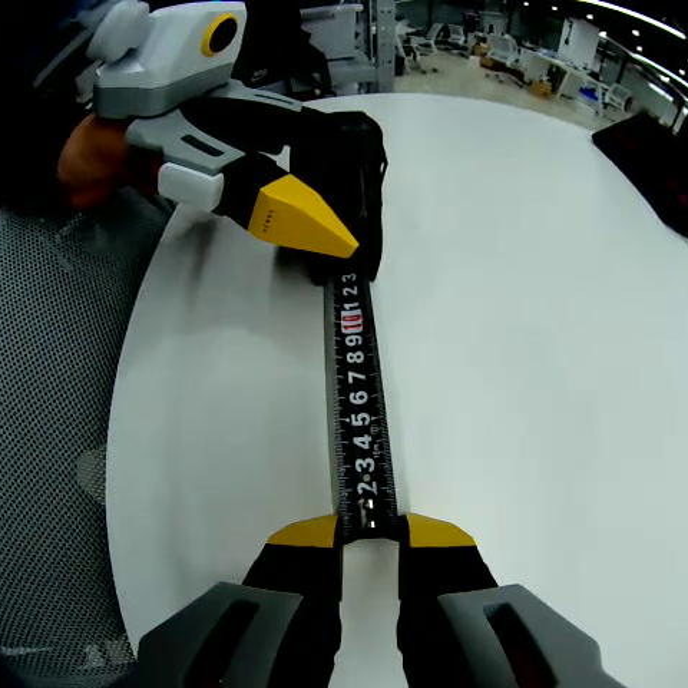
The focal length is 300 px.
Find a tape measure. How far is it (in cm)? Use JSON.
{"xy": [360, 440], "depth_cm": 11.8}
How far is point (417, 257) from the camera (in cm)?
18.4
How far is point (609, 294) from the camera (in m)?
0.175
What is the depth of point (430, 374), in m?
0.154
